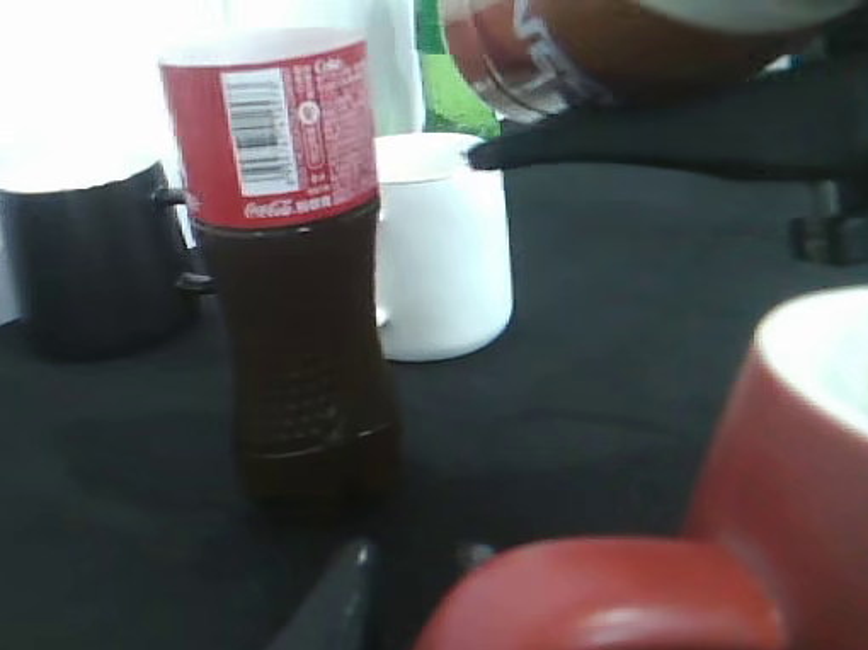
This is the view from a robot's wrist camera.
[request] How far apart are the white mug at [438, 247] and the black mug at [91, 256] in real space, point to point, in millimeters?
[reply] 164 mm
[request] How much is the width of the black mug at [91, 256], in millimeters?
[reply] 80 mm
